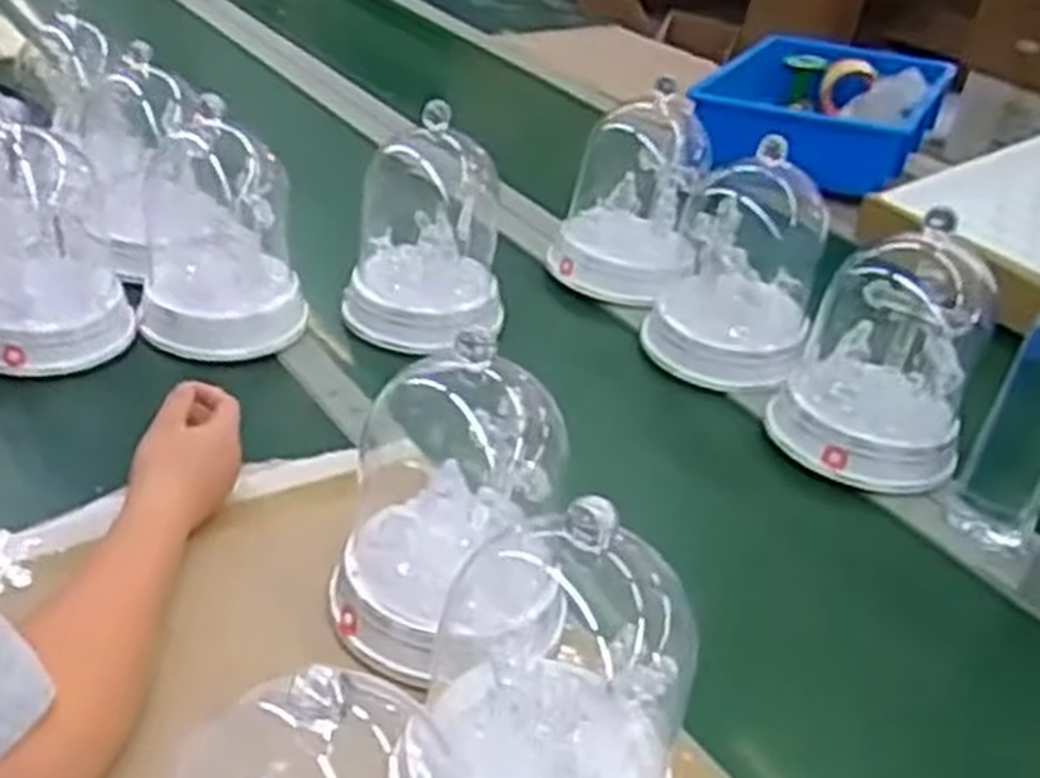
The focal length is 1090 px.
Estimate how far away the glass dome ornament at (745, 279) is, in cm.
97.2
